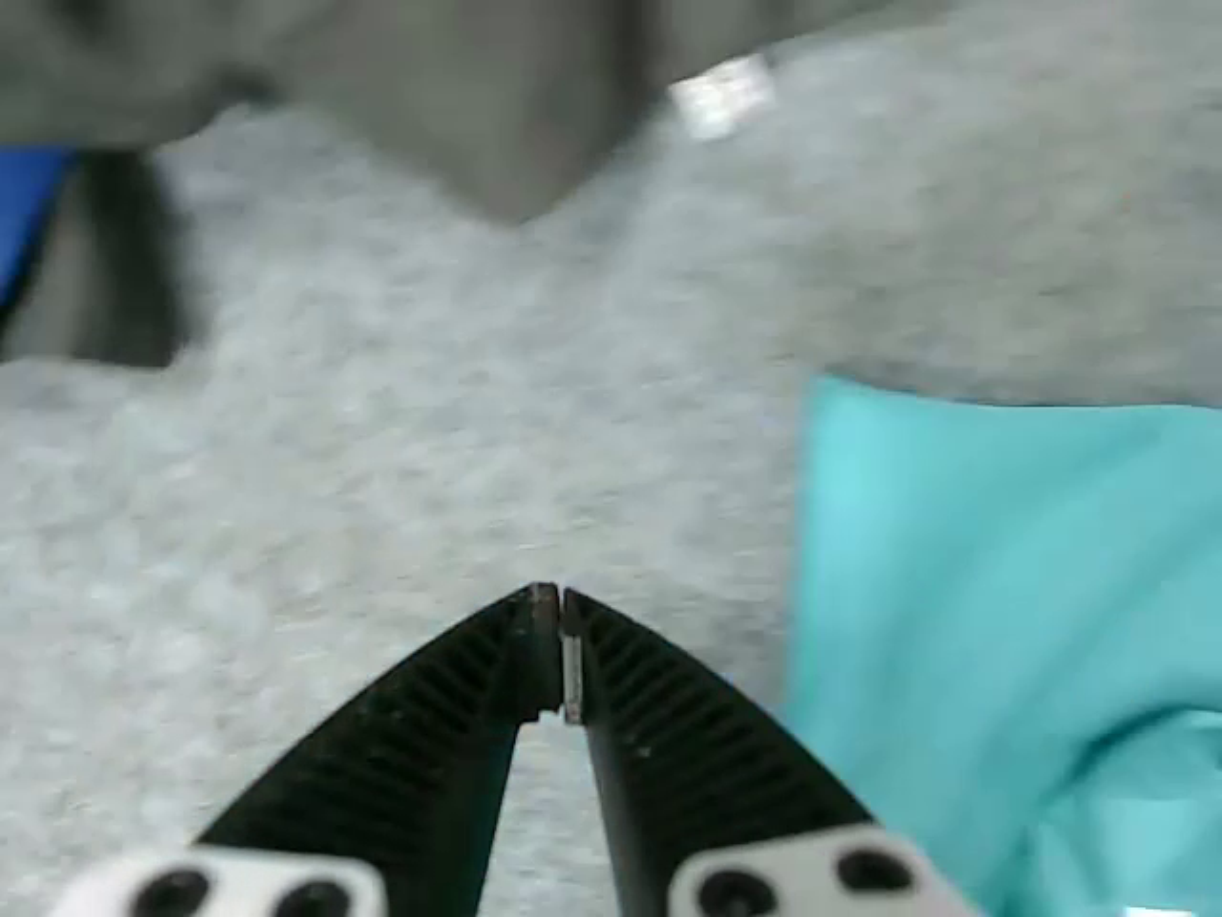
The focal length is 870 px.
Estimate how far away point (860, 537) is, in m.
0.20
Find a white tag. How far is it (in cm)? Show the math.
Position in the image: (728, 94)
Opposite edges: (681, 118), (773, 79)
Span in the image = √((773 − 681)² + (118 − 79)²) = 100 px
Physical span ≈ 1.9 cm
Distance from the camera = focal length × physical span ÷ span in the image = 870 × 1.9 ÷ 100 = 16.5 cm
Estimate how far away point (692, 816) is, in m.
0.09
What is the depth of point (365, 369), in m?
0.19
